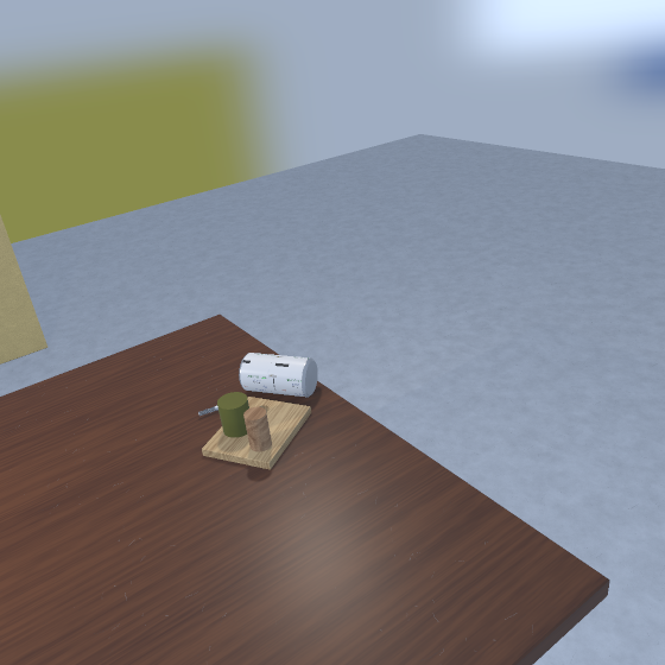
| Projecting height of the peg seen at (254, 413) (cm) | 5.8 |
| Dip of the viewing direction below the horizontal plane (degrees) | 28 |
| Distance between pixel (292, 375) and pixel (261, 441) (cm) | 14.8 |
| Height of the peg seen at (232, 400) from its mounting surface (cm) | 5.3 |
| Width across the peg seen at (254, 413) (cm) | 3.3 |
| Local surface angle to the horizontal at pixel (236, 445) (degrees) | 0 |
